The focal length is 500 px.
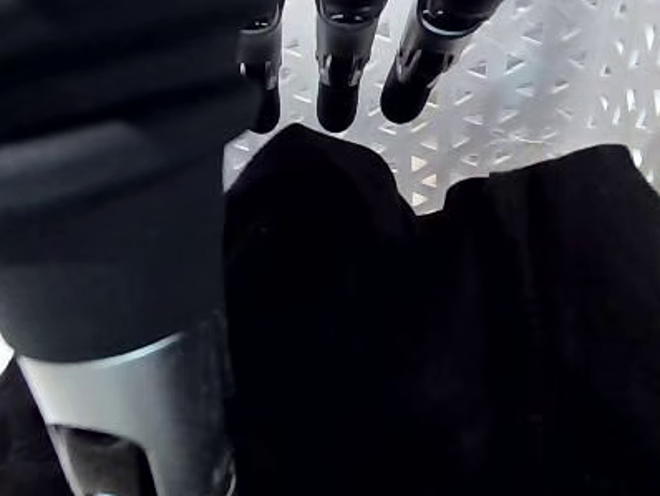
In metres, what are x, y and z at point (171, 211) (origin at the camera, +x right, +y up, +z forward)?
(-0.018, 0.004, 0.056)

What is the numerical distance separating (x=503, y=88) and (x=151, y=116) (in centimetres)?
20.0

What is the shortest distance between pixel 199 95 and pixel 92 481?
57 mm

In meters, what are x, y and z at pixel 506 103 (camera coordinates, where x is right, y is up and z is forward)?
(0.074, 0.061, 0.223)

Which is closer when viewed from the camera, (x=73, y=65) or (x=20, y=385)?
(x=73, y=65)

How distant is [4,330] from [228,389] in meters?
0.035

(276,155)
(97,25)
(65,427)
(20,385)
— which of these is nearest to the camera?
(97,25)

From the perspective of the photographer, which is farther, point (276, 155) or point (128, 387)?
point (276, 155)

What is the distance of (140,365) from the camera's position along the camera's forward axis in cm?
6.1

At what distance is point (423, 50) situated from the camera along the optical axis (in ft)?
0.435

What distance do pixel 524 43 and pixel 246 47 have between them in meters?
0.130

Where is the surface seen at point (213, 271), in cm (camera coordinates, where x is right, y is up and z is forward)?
(-1.6, -0.3, 6.6)

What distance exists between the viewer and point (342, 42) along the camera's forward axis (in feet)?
0.434

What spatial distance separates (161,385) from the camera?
0.212 feet

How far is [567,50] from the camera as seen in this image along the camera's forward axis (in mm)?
205

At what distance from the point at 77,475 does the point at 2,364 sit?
0.793ft

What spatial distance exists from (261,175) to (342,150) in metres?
0.027

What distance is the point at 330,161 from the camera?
0.154 meters

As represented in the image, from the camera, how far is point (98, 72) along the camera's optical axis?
4.6cm

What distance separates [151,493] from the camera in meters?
0.072

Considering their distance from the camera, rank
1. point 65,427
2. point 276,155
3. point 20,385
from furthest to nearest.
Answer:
point 276,155 → point 20,385 → point 65,427

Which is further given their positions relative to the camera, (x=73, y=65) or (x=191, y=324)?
(x=191, y=324)

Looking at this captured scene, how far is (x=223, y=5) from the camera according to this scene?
0.051m
